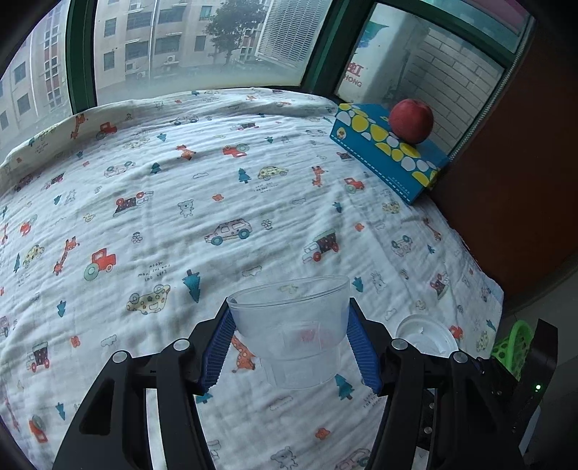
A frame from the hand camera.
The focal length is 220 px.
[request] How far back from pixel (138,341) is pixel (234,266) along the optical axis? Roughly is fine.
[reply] 0.07m.
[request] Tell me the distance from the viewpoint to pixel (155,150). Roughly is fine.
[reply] 0.28m.
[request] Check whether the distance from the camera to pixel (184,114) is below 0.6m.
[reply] Yes.
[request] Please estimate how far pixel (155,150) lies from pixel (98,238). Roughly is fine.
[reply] 0.17m.
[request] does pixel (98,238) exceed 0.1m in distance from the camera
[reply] Yes.
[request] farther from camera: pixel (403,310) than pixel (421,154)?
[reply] No.
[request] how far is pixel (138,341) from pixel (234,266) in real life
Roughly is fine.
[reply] 0.12m.
